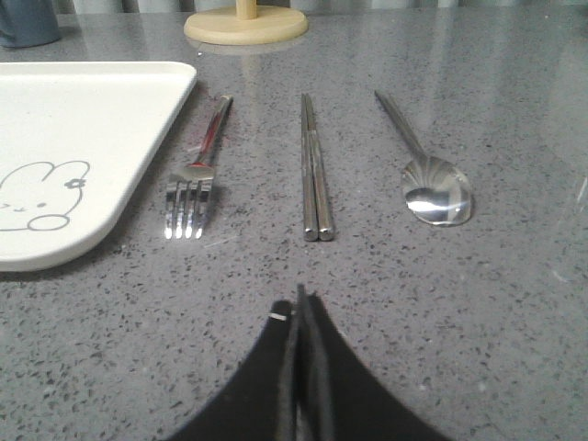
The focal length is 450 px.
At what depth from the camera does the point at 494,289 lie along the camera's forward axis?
0.188 meters

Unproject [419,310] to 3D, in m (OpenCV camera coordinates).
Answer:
(0.051, 0.040, 0.179)

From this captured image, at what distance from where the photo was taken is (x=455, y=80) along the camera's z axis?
1.280ft

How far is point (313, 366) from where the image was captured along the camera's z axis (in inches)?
3.23

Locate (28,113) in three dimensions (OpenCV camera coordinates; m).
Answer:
(-0.200, -0.073, 0.347)

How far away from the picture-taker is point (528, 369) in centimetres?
15.7

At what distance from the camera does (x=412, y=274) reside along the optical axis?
196 millimetres

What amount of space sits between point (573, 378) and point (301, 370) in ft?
0.375

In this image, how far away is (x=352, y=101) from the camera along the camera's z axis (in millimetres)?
359

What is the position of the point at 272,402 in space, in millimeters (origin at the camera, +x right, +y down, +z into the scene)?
(-3, 30, 70)

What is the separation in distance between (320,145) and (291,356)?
225mm

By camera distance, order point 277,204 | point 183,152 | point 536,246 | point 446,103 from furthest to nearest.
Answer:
point 446,103 → point 183,152 → point 277,204 → point 536,246

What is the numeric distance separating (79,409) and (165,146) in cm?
18.8

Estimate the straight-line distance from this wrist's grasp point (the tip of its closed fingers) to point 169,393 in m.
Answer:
0.063

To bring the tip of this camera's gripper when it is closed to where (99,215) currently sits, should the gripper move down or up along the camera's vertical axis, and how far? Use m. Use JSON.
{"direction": "up", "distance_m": 0.029}

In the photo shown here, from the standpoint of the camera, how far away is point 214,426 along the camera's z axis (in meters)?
0.064

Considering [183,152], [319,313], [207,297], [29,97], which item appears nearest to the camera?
[319,313]

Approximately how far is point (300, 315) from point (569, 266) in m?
0.153

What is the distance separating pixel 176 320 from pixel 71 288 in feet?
0.172

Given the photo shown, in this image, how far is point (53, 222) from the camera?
0.753ft

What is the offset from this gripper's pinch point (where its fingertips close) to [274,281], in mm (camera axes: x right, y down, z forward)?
(-10, -1, 78)

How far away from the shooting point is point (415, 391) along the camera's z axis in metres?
0.150

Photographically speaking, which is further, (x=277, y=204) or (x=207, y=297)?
(x=277, y=204)

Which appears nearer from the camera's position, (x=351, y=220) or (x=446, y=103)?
(x=351, y=220)

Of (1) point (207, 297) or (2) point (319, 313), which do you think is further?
(1) point (207, 297)

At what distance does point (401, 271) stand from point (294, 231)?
0.055 m

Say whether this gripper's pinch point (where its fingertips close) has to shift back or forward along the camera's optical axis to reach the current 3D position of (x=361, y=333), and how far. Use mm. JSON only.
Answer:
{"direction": "forward", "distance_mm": 54}
